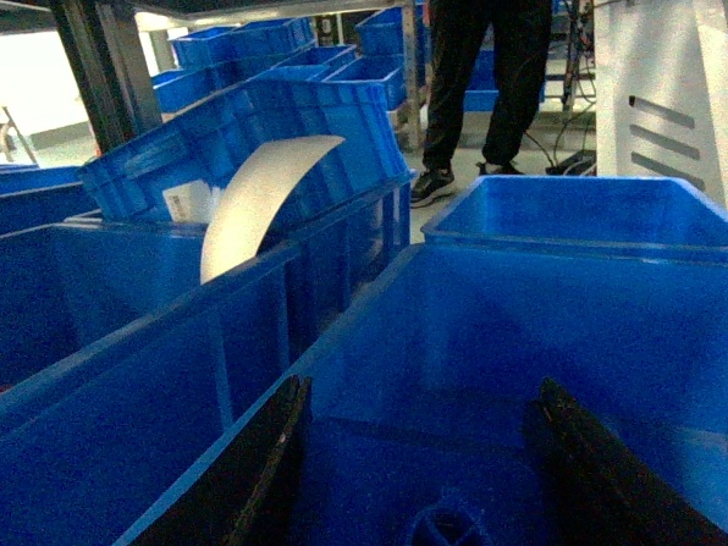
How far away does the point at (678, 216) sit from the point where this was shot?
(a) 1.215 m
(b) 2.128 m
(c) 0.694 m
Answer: c
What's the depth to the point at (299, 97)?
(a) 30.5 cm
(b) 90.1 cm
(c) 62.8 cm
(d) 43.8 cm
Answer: c
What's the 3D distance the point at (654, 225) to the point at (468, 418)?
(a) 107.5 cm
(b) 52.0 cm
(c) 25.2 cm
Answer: b
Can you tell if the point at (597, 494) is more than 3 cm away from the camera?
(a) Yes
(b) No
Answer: a
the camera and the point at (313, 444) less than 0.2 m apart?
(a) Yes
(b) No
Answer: a
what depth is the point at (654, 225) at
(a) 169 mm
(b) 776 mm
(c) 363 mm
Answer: b
